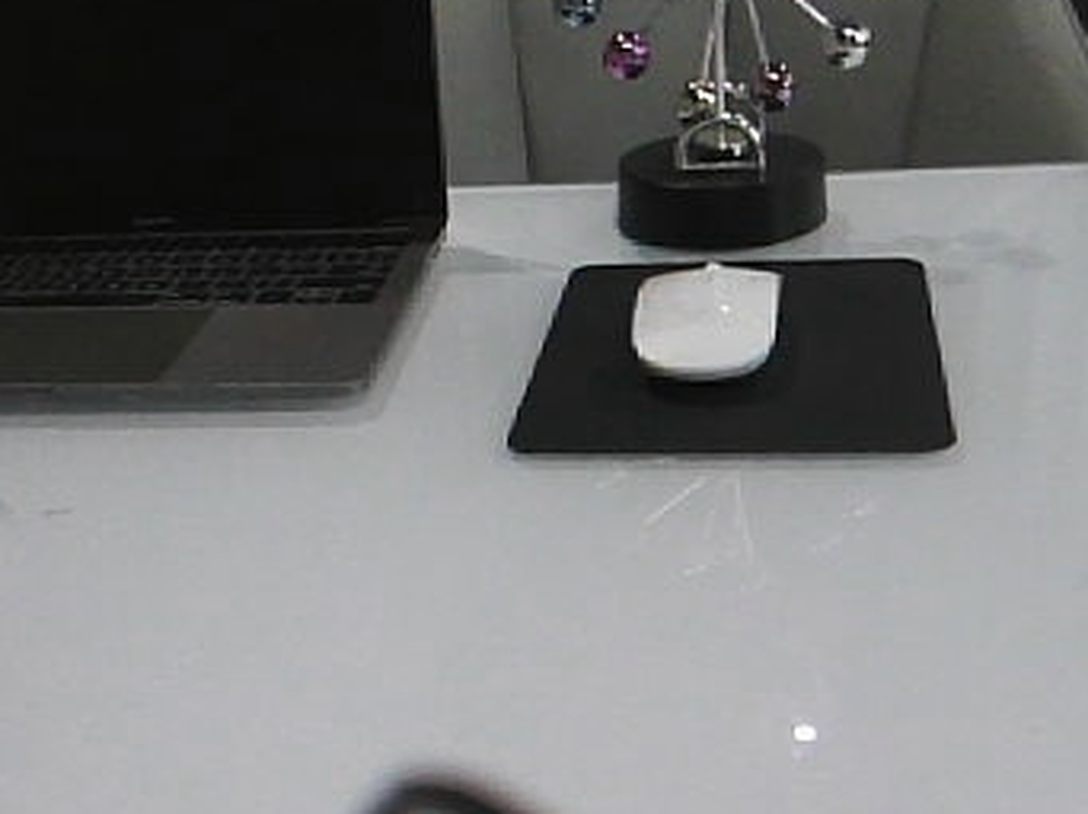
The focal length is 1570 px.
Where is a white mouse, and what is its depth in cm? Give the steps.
Pixel: (703, 324)
Edges: (633, 320), (773, 320)
Size in the image = 773 - 633 = 140 px
Real size ≈ 5.6 cm
Depth = focal length · real size / size in the image = 1570 · 5.6 / 140 = 62.8 cm
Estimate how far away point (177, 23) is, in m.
0.77
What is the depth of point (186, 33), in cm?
77.4
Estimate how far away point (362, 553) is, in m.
0.52
